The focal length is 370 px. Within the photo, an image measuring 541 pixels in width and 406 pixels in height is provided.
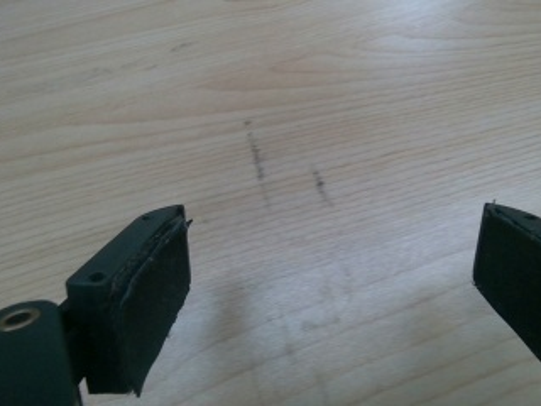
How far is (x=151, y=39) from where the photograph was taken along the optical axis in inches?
7.31

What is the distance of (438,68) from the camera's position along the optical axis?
0.527ft

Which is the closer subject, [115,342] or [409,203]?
[115,342]

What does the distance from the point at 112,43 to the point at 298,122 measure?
0.349 feet

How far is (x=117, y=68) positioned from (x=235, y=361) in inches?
5.68

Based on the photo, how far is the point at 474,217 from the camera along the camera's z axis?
129 millimetres

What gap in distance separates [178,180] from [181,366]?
0.226 ft

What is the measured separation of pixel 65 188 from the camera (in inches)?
6.03

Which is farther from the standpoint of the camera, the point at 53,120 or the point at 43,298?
the point at 53,120

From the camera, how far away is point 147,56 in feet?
0.59

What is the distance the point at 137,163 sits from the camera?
15.5cm

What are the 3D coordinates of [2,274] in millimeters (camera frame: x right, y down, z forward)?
(-98, 26, 140)

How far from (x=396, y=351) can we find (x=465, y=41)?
0.470 feet

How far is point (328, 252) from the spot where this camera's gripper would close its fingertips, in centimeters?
2.0

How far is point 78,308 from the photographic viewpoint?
65 mm

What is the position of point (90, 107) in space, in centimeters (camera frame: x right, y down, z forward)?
(-8.1, -4.3, 17.0)

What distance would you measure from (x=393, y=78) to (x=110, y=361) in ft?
0.49

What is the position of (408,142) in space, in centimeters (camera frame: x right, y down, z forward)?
(5.6, -2.4, 14.6)

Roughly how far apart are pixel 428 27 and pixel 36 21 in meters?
0.20

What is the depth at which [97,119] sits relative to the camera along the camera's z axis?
0.17 meters

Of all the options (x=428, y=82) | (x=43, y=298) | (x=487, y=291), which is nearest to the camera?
(x=487, y=291)

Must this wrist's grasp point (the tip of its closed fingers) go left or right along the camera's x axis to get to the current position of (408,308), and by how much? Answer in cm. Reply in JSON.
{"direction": "right", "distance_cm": 2.9}

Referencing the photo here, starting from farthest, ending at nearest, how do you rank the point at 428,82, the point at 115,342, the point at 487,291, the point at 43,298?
the point at 428,82 > the point at 43,298 > the point at 487,291 > the point at 115,342

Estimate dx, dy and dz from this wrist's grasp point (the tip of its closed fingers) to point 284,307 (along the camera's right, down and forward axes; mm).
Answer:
(-12, 27, 11)

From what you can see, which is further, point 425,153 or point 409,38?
point 409,38

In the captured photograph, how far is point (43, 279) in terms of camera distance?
0.14 meters

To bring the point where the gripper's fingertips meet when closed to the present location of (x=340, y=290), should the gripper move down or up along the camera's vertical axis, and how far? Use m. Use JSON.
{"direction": "down", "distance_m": 0.022}
